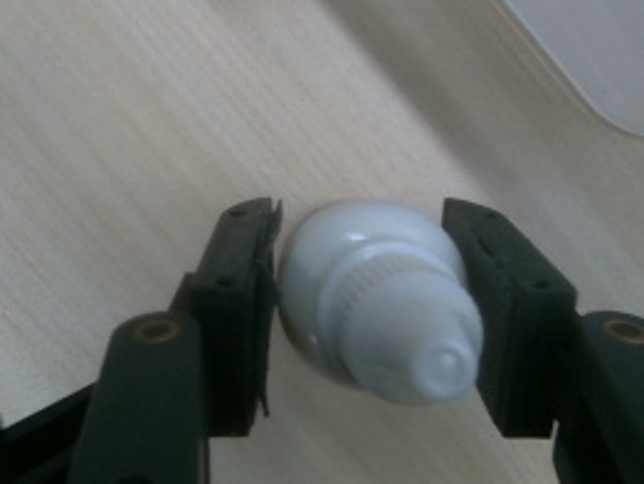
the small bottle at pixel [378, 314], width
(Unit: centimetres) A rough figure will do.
Measured across, the small bottle at pixel [378, 314] comes to 3 centimetres.
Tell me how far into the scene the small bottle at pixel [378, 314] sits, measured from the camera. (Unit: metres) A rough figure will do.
The estimated depth of the small bottle at pixel [378, 314] from the camera is 0.07 metres.
